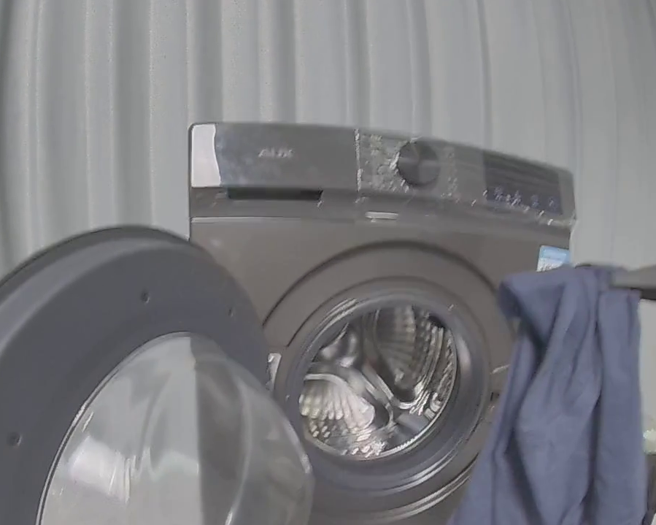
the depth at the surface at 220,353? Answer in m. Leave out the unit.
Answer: 0.333
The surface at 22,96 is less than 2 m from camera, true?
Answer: yep
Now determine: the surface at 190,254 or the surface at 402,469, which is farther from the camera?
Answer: surface at 402,469
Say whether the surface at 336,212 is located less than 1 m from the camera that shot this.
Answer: yep
